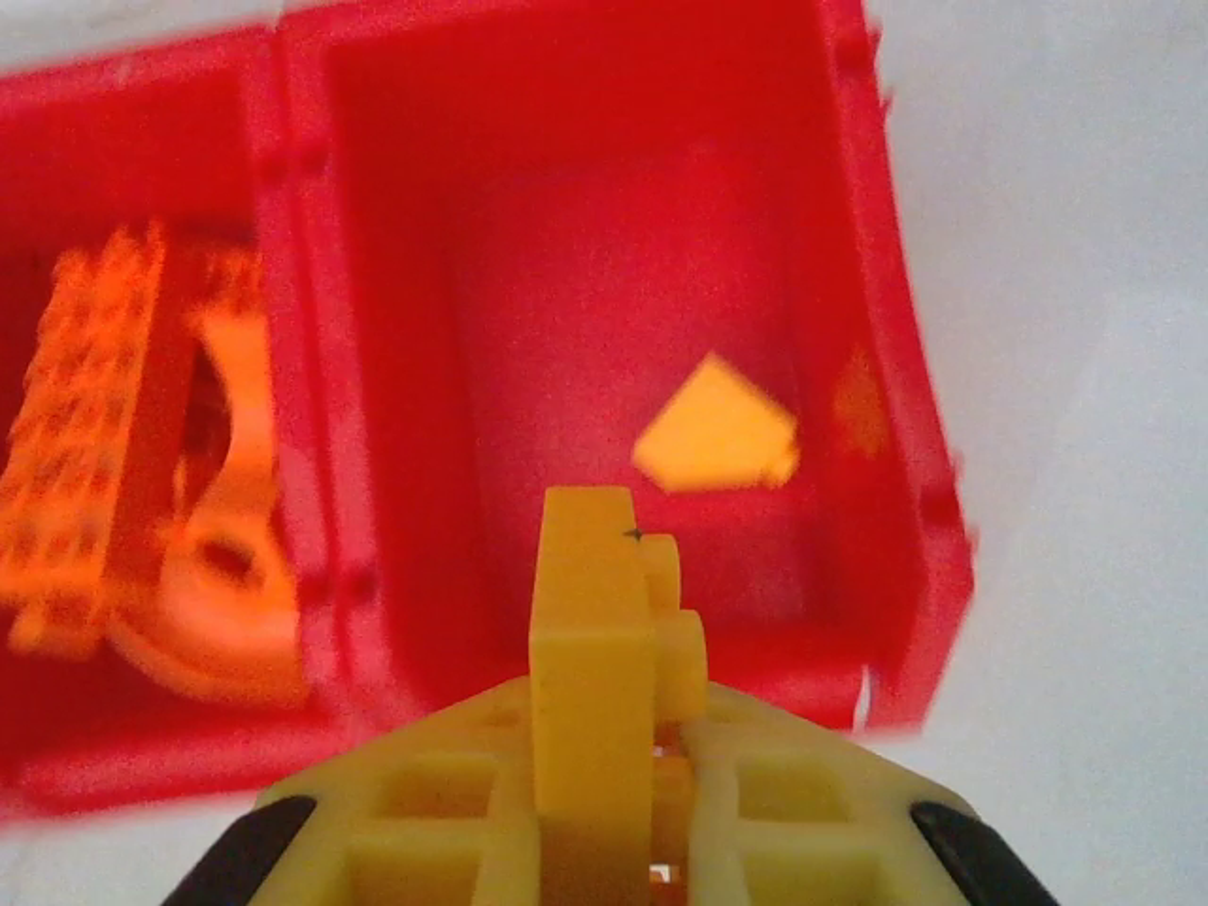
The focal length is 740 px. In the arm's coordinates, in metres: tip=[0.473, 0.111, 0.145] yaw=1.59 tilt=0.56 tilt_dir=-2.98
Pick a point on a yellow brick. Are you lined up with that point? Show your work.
Yellow brick: pixel (589, 604)
Where the gripper would land: (611, 718)
Offset right in the image: about 0.001 m
Offset up in the image: about 0.019 m
Image right, in the arm's axes = (cos(yaw), sin(yaw)) = (cos(1.59), sin(1.59)) = (-0.019, 1.000)
Image up, in the arm's axes = (-sin(yaw), cos(yaw)) = (-1.000, -0.019)
Move = offset right * image right + offset up * image up = 0.001 * (-0.019, 1.000) + 0.019 * (-1.000, -0.019) = (-0.019, 0.001) m
Target = tip + move = (0.473, 0.111) + (-0.019, 0.001) = (0.454, 0.112) m
Length of the move = sqrt((-0.019)^2 + 0.001^2) = 0.019 m
Lined up (within 0.02 m)? 0.019 < 0.02, so yes
